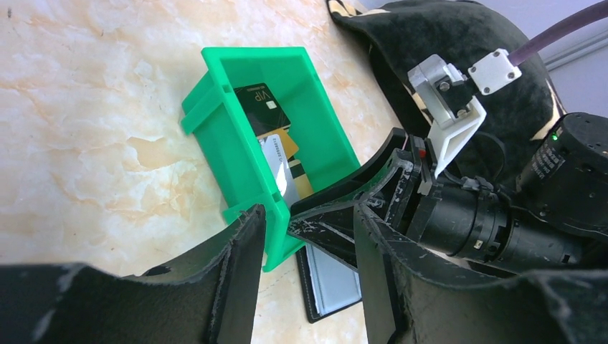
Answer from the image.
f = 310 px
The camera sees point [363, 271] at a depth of 5 inches.
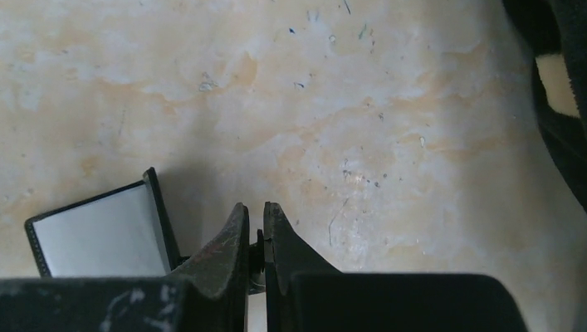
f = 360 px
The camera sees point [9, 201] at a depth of 8 inches.
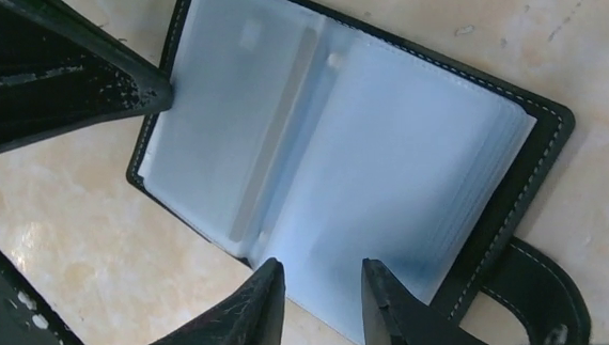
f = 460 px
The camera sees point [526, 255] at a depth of 5 inches.
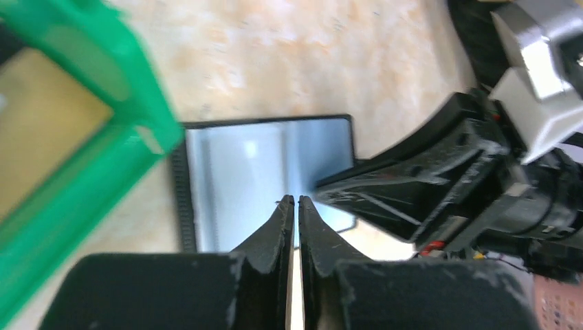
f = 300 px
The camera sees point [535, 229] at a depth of 7 inches.
